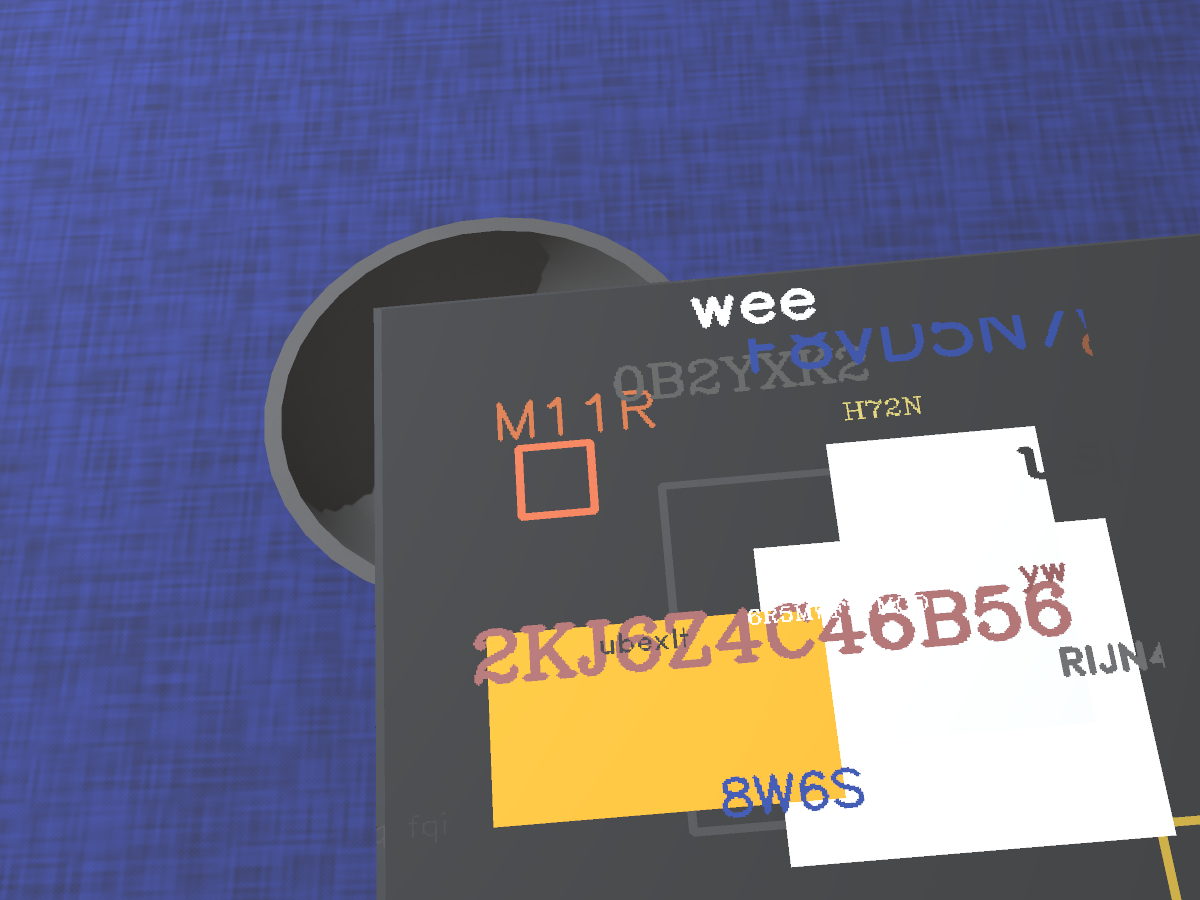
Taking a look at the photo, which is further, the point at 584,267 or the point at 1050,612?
the point at 584,267

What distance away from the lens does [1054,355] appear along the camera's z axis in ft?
0.53

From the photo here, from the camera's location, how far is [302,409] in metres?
0.34

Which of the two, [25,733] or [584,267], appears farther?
[584,267]

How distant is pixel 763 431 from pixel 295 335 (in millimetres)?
196

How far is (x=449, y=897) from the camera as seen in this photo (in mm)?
142

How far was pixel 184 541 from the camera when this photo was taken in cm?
34.6

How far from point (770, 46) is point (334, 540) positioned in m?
0.15

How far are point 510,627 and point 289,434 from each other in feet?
0.62

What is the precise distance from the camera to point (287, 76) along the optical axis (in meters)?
0.40

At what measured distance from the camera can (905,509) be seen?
155 millimetres

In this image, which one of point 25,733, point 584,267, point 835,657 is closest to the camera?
point 835,657

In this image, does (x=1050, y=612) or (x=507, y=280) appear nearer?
(x=1050, y=612)

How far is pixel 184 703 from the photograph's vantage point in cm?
33.0

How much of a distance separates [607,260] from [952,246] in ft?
0.22

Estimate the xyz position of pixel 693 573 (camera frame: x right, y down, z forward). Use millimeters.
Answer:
(7, 10, 154)

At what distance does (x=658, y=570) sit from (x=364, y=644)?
0.611 ft

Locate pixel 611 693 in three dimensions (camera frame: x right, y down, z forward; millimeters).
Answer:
(1, 19, 149)

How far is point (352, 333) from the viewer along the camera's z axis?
35.1cm

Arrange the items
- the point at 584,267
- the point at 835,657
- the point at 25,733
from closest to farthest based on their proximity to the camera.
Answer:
the point at 835,657 → the point at 25,733 → the point at 584,267

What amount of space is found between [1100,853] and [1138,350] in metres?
0.04

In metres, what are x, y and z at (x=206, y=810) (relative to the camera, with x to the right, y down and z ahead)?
(-0.065, 0.059, 0.320)

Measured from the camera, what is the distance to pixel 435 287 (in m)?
0.36
